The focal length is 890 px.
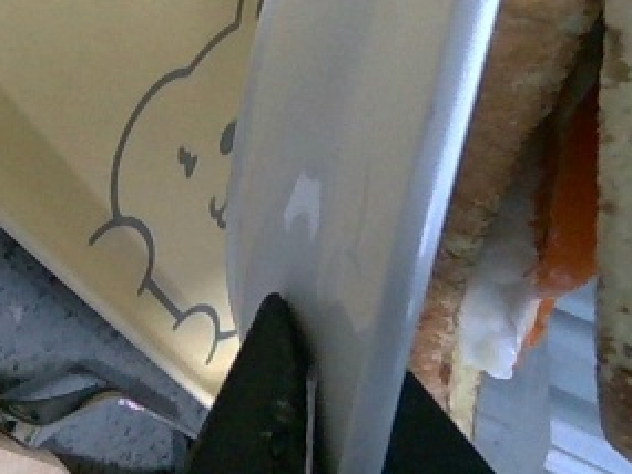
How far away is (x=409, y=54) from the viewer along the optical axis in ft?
0.240

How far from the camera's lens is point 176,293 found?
0.705 feet

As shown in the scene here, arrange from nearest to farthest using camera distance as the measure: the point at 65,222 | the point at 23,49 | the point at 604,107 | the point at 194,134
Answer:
the point at 604,107
the point at 23,49
the point at 65,222
the point at 194,134

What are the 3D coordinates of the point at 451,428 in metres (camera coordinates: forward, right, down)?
(0.081, 0.012, 0.017)

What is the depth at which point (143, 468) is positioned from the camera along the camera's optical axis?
232mm

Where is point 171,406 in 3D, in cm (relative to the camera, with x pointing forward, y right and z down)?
(23.4, -3.8, 4.4)

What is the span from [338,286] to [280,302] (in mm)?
18

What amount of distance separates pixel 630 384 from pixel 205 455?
0.053 m

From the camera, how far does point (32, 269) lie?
0.556 ft

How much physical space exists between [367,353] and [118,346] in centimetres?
14.3

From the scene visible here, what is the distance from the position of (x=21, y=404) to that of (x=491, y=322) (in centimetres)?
9.8

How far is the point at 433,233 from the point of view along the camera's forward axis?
2.70 inches

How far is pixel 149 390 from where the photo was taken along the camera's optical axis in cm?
22.3

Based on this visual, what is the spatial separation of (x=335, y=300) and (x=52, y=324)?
11.6 cm

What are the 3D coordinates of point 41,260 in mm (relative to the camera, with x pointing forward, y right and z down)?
(154, -49, 4)

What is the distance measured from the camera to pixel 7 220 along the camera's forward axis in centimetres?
14.5

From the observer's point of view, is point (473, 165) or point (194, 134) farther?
point (194, 134)

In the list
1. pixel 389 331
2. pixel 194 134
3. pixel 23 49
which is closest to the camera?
pixel 389 331

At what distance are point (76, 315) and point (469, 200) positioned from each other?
0.337 feet

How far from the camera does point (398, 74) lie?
0.244 feet

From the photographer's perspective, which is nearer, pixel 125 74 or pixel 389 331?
pixel 389 331

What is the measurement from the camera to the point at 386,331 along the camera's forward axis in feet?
0.232
